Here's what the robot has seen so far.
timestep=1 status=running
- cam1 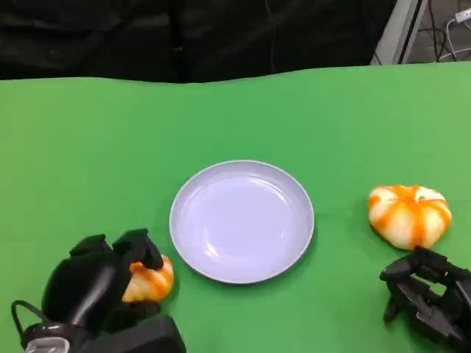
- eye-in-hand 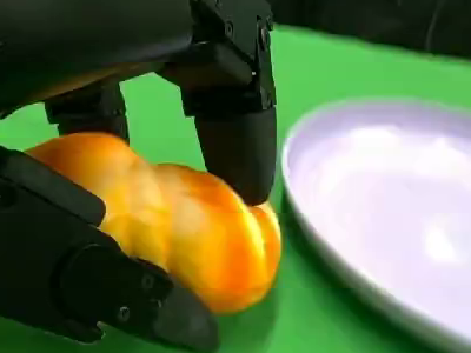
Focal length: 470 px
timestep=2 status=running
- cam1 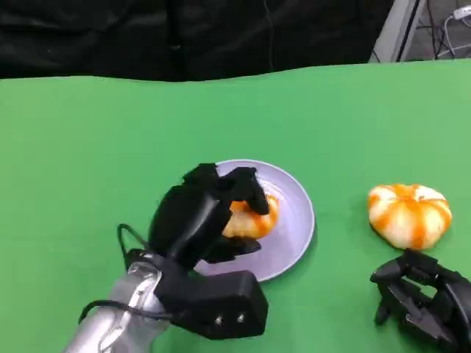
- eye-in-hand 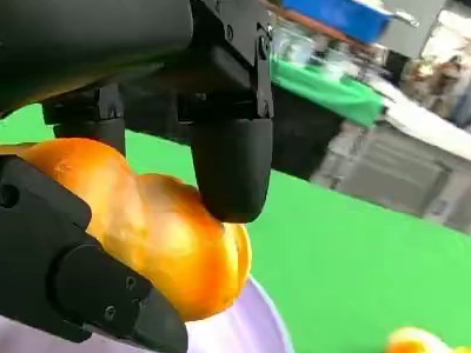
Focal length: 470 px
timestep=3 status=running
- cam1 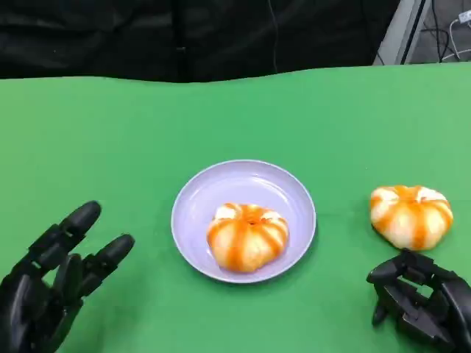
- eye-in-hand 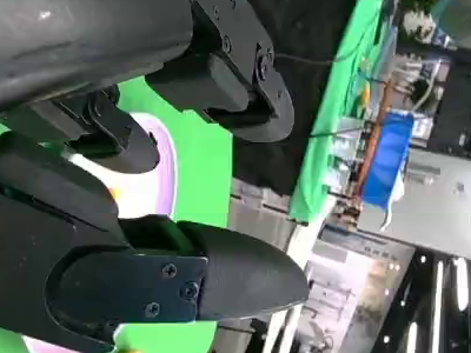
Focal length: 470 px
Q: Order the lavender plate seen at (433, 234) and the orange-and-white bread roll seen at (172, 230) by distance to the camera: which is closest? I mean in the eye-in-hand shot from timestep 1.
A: the orange-and-white bread roll
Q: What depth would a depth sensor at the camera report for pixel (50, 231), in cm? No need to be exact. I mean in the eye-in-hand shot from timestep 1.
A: 9 cm
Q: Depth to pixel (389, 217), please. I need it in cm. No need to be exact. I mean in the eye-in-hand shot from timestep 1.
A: 23 cm
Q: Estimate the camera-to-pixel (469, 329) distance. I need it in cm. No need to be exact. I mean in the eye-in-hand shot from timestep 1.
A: 18 cm
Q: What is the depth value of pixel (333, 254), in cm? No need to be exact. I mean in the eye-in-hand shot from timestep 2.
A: 42 cm
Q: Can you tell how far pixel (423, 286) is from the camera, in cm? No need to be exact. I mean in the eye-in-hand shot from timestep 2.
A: 44 cm
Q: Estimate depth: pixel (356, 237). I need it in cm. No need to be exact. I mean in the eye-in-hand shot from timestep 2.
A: 49 cm
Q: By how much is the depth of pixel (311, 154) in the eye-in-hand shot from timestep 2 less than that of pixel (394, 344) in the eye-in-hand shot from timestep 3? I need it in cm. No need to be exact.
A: 451 cm
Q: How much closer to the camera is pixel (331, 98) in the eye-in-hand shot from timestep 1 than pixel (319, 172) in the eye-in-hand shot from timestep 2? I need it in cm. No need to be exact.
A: 73 cm
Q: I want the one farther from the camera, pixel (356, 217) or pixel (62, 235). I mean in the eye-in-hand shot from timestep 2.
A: pixel (356, 217)
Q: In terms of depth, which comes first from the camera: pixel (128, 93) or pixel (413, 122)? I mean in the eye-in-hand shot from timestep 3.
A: pixel (128, 93)
